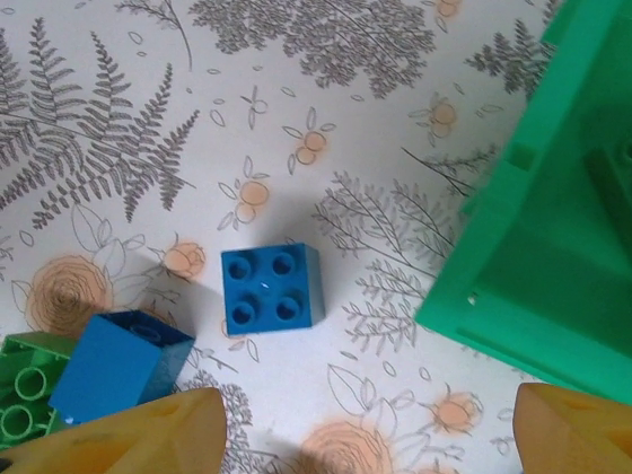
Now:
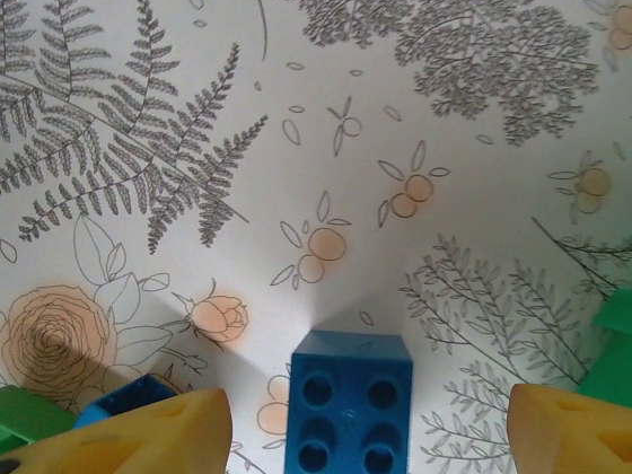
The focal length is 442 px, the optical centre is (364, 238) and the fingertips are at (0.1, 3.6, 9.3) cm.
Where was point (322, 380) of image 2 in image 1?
[241, 263]
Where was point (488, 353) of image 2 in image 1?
[384, 252]
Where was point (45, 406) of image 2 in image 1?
[66, 340]
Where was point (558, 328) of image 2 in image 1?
[434, 225]
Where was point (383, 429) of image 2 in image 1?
[289, 291]
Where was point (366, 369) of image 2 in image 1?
[270, 252]
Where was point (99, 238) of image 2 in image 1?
[90, 218]
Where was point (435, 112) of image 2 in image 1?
[318, 85]
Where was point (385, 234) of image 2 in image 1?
[295, 178]
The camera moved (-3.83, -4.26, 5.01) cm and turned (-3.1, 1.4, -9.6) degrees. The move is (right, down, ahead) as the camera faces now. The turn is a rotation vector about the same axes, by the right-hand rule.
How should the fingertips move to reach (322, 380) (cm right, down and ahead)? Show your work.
In image 1: (241, 263)
Lens distortion: small
Without the rotation = (241, 263) rotated by (3.1, -1.4, 9.6) degrees = (229, 217)
Disparity in y = 217 - 380 = -163 px
Pixels from centre = 217 - 238 = -21 px
Depth = (focal length × move down - pixels from centre × move ahead) / disparity = (442 × (-4.26) - (-21) × 5.01) / (-163) = (-1882.92 - (-105.21)) / (-163) = -1777.71 / (-163) = 10.9 cm
Right of the camera = (x - centre x) × depth / focal length = (322 - 364) × 10.9 / 442 = -1.0 cm
Down from the camera = (y - centre y) × depth / focal length = (380 - 238) × 10.9 / 442 = 3.5 cm
Offset = (right, down, depth) - fingertips = (-1.0, 3.5, 10.9) - (0.1, 3.6, 9.3) = (-1.1, -0.1, 1.6) cm
Between the fingers? maybe
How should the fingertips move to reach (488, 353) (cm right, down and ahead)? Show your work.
In image 1: (384, 252)
Lens distortion: small
Without the rotation = (384, 252) rotated by (3.1, -1.4, 9.6) degrees = (373, 230)
Disparity in y = 230 - 353 = -123 px
Pixels from centre = 230 - 238 = -8 px
Depth = (focal length × move down - pixels from centre × move ahead) / disparity = (442 × (-4.26) - (-8) × 5.01) / (-123) = (-1882.92 - (-40.08)) / (-123) = -1842.84 / (-123) = 15.0 cm
Right of the camera = (x - centre x) × depth / focal length = (488 - 364) × 15.0 / 442 = 4.2 cm
Down from the camera = (y - centre y) × depth / focal length = (353 - 238) × 15.0 / 442 = 3.9 cm
Offset = (right, down, depth) - fingertips = (4.2, 3.9, 15.0) - (0.1, 3.6, 9.3) = (4.1, 0.3, 5.7) cm
Between the fingers? no
